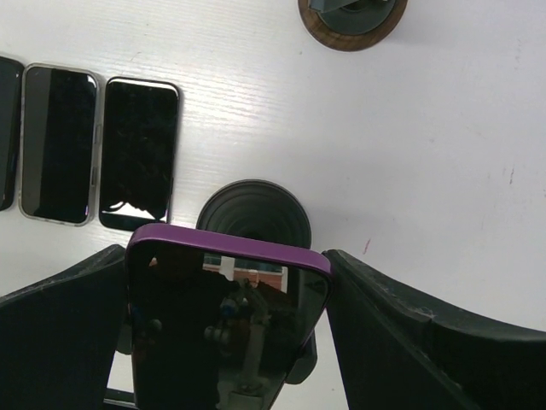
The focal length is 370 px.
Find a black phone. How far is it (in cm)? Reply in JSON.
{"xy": [59, 89], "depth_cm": 34.3}
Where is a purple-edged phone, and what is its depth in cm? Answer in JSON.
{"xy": [229, 292], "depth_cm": 12.2}
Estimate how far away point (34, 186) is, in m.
0.364
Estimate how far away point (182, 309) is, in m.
0.126
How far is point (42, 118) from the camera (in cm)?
35.0
